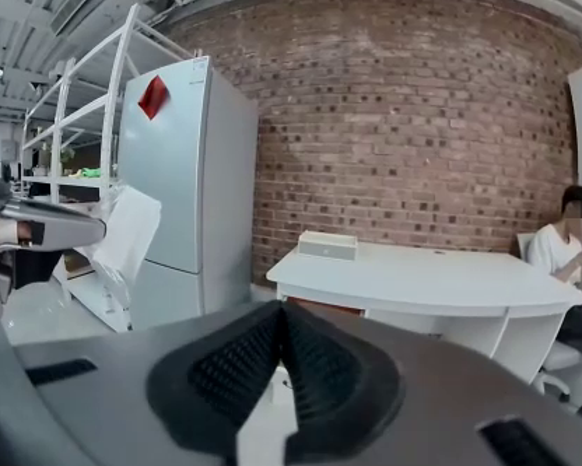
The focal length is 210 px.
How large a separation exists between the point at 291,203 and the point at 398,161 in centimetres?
65.3

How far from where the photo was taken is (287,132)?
1166mm

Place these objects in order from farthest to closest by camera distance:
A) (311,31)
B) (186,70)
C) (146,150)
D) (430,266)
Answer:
(311,31)
(430,266)
(146,150)
(186,70)

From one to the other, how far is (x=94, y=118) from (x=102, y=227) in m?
1.420

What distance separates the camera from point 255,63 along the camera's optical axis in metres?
1.120

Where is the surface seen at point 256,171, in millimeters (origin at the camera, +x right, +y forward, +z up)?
(-215, 1269, 382)

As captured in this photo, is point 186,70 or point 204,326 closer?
point 204,326

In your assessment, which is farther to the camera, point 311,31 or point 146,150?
point 311,31

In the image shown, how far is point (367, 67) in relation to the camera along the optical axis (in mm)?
960

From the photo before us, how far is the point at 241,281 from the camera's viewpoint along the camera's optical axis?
124.3cm

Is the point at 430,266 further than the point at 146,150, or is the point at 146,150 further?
the point at 430,266

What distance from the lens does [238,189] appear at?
104.2 cm

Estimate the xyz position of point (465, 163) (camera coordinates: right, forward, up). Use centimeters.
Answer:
(97.2, 94.0, 35.1)

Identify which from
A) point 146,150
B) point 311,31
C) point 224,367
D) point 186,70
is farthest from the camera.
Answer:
point 311,31

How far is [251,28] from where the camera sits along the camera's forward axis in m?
1.066

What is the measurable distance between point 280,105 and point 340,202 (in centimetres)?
69.5

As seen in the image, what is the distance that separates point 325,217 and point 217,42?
1.530m

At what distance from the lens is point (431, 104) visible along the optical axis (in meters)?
0.918

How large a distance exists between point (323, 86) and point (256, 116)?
0.444 meters

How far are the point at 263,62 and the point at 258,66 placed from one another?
0.155 ft

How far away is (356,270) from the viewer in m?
0.778

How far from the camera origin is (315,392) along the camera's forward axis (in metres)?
0.086

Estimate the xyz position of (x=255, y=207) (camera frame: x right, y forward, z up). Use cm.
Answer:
(-22.6, 132.0, 15.7)
